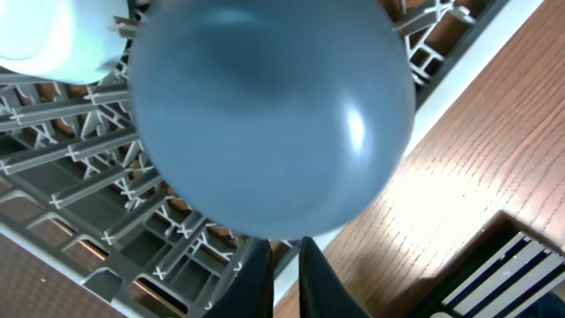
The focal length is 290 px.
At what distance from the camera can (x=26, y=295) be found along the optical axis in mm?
435

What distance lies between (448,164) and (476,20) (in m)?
0.12

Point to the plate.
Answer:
(265, 115)

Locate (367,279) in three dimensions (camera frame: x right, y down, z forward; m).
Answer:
(0.095, 0.132, 0.309)

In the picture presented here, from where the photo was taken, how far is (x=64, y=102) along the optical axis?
0.29 meters

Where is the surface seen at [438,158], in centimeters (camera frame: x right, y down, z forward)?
(14.2, 0.1, 25.6)

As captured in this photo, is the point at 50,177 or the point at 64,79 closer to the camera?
the point at 64,79

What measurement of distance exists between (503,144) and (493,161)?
0.052 ft

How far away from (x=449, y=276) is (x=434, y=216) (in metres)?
0.07

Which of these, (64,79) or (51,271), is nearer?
(64,79)

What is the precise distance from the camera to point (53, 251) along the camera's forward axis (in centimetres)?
25.6

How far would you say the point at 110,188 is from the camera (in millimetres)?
335

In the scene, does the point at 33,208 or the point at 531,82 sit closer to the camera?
the point at 531,82

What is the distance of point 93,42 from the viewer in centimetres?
20.5

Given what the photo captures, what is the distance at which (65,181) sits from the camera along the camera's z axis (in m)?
0.32

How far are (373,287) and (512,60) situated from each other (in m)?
0.25

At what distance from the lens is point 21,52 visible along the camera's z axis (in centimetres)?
19.5

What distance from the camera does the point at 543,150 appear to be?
23.7 centimetres
